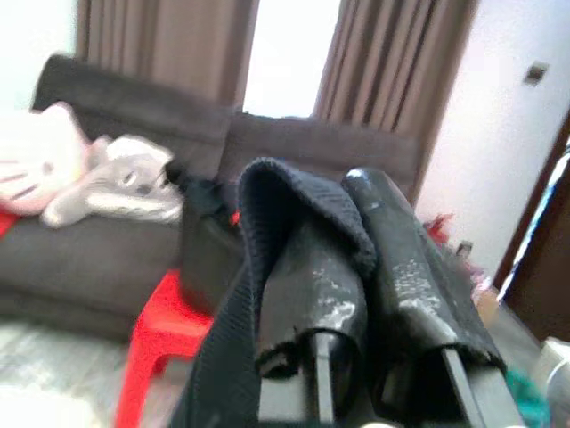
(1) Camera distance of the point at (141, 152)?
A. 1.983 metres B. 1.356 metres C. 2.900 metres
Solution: B.
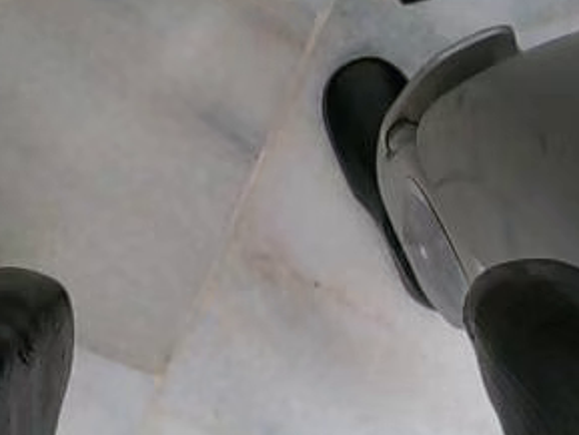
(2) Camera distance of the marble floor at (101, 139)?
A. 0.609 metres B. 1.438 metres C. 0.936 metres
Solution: A.
